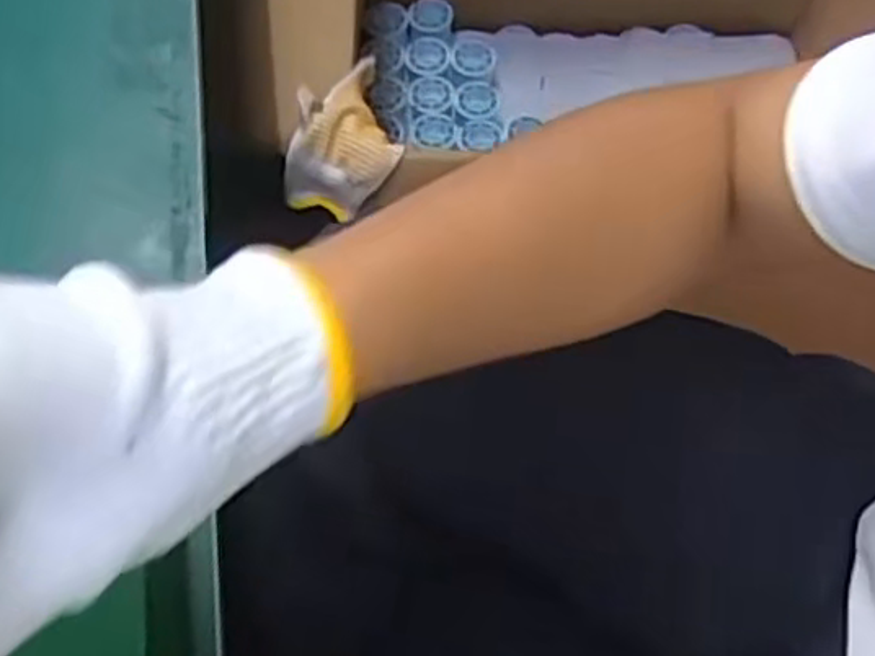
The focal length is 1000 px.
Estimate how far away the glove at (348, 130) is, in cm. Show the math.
Edge pixels: (352, 66), (352, 220)
True size ≈ 13.3 cm
Size in the image = 220 - 66 = 154 px
Distance = focal length * true size / size in the image = 1000 * 13.3 / 154 = 86.4 cm
